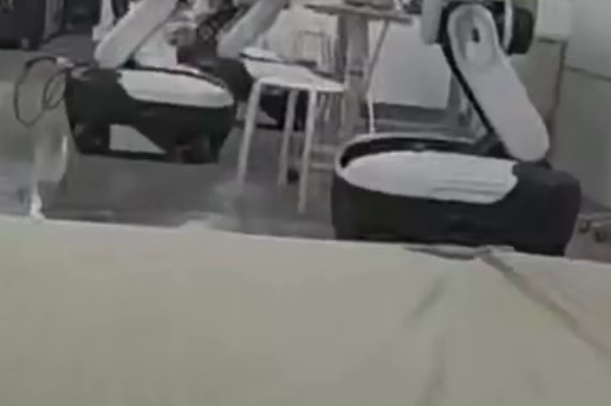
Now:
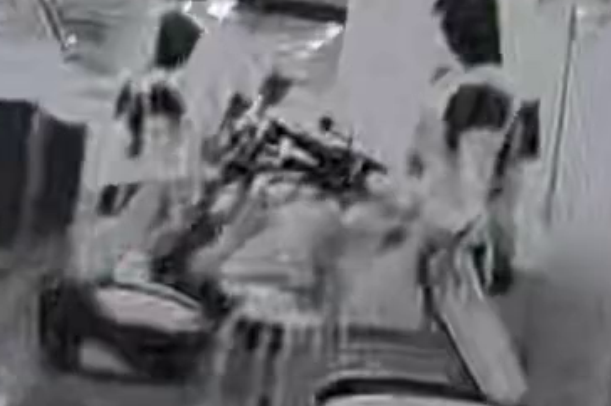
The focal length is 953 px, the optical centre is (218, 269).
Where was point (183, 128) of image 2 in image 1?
out of view
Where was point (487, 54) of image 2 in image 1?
out of view
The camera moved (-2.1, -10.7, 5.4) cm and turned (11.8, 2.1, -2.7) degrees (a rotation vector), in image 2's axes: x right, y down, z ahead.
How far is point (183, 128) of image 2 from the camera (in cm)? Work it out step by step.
Same point in image 1: out of view, so can't triangulate
Estimated depth ≈ 388.8 cm
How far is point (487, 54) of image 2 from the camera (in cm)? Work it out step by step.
Same point in image 1: out of view, so can't triangulate
Estimated depth ≈ 261.9 cm
